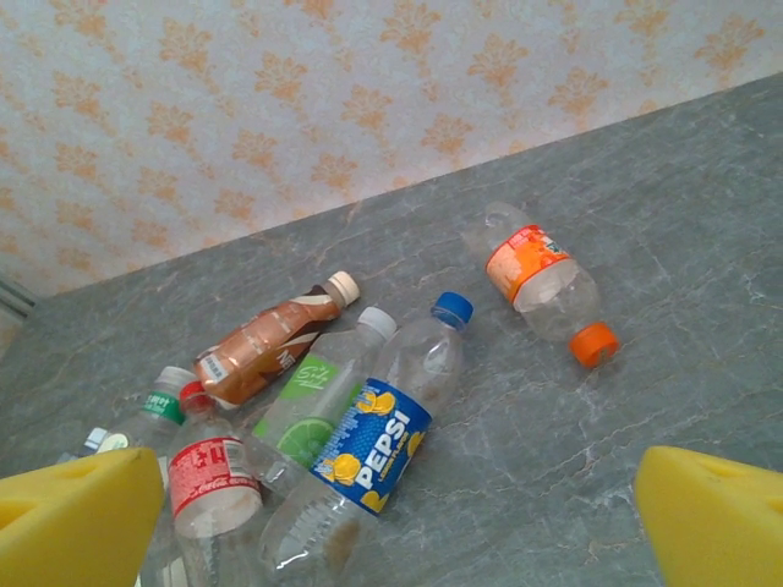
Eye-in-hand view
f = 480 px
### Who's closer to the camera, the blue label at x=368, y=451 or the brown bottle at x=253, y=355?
blue label

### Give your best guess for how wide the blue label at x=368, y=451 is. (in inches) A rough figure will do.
2

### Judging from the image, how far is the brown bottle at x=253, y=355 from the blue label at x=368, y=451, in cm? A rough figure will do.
15

